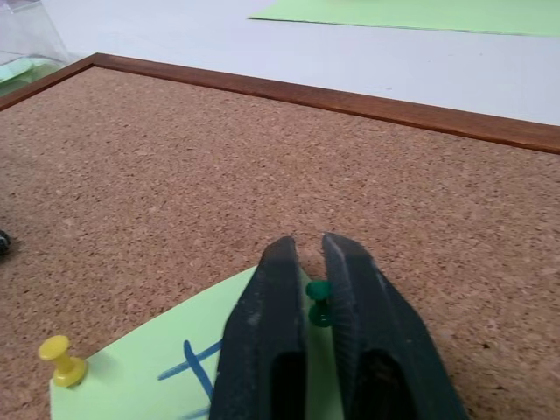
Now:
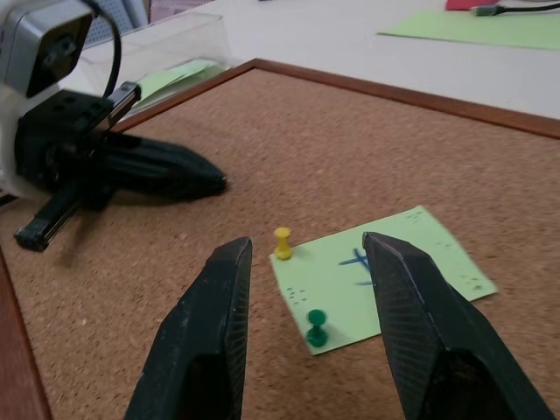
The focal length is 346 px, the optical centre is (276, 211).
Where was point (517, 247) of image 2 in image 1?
[416, 303]
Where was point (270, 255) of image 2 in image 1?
[50, 382]
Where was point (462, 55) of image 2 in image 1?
[337, 38]
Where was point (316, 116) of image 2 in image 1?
[160, 125]
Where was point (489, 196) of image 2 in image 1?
[374, 222]
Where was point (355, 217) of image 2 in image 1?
[195, 282]
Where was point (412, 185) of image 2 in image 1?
[276, 216]
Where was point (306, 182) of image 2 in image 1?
[132, 229]
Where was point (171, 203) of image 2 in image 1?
out of view
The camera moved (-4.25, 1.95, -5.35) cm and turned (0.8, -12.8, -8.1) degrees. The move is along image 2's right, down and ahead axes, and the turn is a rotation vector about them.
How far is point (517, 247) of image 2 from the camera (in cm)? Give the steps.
Same point in image 1: (416, 303)
Lens distortion: small
Corrected for the turn = (416, 303) rotated by (-0.8, 12.8, 8.1) degrees = (500, 347)
Disparity in y = 347 - 247 = 100 px
Pixels from centre = 347 - 211 = 136 px
Depth = (focal length × move down - pixels from centre × move ahead) / disparity = (346 × 1.95 - 136 × (-5.35)) / 100 = (674.7 - (-727.6)) / 100 = 1402.3 / 100 = 14.0 cm
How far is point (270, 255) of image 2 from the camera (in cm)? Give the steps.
Same point in image 1: (50, 382)
Lens distortion: small
Corrected for the turn = (50, 382) rotated by (-0.8, 12.8, 8.1) degrees = (128, 343)
Disparity in x = 128 - 270 = -142 px
Pixels from centre = 128 - 276 = -148 px
Depth = (focal length × move right - pixels from centre × move ahead) / disparity = (346 × (-4.25) - (-148) × (-5.35)) / (-142) = (-1470.5 - 791.8) / (-142) = -2262.3 / (-142) = 15.9 cm
